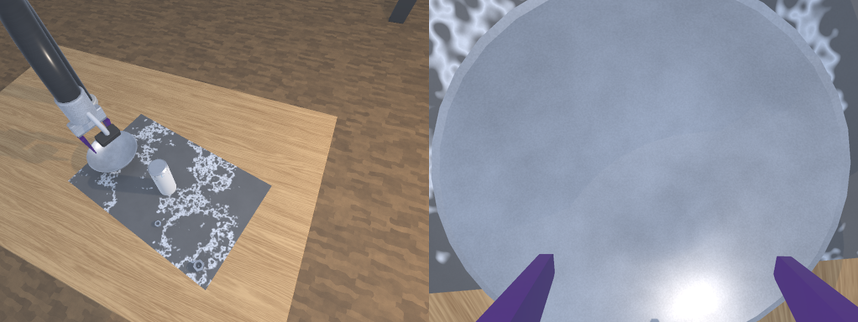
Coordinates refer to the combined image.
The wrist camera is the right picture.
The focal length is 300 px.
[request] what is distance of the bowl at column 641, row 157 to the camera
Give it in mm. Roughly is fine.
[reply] 155 mm
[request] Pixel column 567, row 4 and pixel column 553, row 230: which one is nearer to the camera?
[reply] pixel column 567, row 4
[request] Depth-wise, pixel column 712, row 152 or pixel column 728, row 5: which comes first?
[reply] pixel column 728, row 5
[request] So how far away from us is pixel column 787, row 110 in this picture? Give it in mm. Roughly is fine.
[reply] 127 mm
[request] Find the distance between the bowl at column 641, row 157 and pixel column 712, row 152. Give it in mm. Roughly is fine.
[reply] 37 mm
